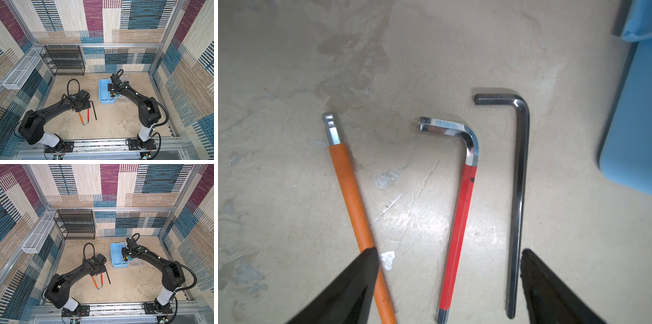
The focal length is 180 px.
Along the approach axis only, how far from the fingertips to the orange-sleeved hex key at (350, 190), in m? Answer: 0.052 m
Tell me how far into the scene the plain black hex key at (520, 182) sits, measured from the camera. Report lengths in m. Answer: 0.162 m
Sideways adjustment for the red-sleeved chrome hex key at (463, 201), in m? Answer: right by 0.014 m
Does reaching the orange-sleeved hex key at (350, 190) mean moving the hand left or right? Answer: left
Is the gripper to the left of the plain black hex key at (520, 182) in the image? Answer: yes
distance from camera to the red-sleeved chrome hex key at (463, 201), in m? Answer: 0.151 m
vertical offset, wrist-cam image, gripper line to the orange-sleeved hex key at (350, 190)
Report lengths in m. Answer: up by 0.004 m
